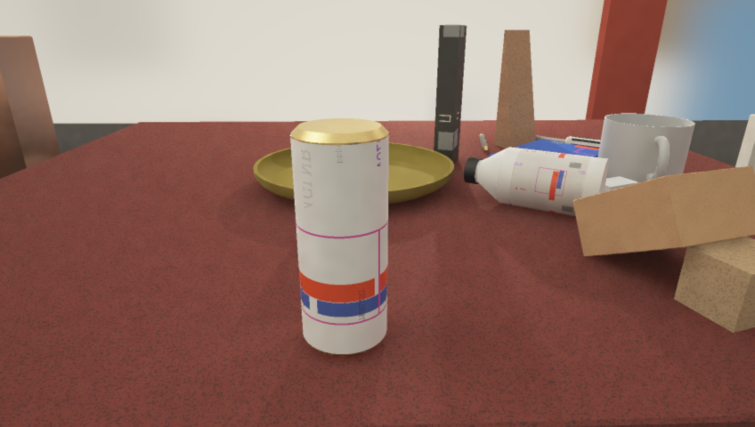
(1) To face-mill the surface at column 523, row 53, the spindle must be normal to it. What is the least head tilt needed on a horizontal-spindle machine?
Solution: 14 deg
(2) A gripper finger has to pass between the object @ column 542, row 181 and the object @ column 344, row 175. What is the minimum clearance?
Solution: 245mm
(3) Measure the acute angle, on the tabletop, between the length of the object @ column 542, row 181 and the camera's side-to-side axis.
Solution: 31 deg
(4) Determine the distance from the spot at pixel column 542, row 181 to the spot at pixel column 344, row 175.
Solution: 305mm
